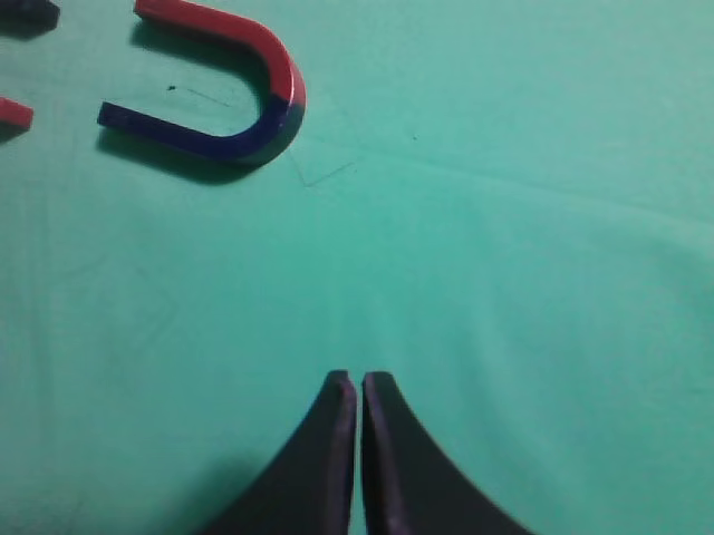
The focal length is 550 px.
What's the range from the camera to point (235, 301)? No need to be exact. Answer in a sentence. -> The distance between the camera and point (235, 301) comes out to 25cm.
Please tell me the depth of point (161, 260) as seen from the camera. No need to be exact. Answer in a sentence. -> The picture puts point (161, 260) at a depth of 26cm.
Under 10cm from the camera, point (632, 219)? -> no
